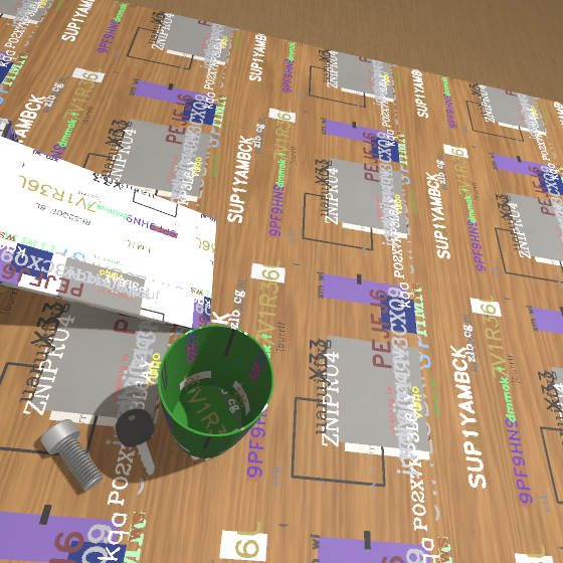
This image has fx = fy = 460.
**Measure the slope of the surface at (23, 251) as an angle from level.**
24°

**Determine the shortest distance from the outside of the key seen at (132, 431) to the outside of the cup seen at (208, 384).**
0.9 centimeters

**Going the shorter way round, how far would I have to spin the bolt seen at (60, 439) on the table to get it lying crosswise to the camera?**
47°

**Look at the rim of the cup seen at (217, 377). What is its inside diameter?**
5.3 centimeters

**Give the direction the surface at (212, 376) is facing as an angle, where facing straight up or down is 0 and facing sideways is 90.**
85°

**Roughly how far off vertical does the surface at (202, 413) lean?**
90°

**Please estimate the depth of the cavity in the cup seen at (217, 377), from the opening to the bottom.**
8.3 centimeters

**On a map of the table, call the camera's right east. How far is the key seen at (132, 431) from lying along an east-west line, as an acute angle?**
43°

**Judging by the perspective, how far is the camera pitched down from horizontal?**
58°

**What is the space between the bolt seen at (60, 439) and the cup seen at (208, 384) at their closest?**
4.2 centimeters

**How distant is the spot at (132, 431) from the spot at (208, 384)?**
5.4 centimeters

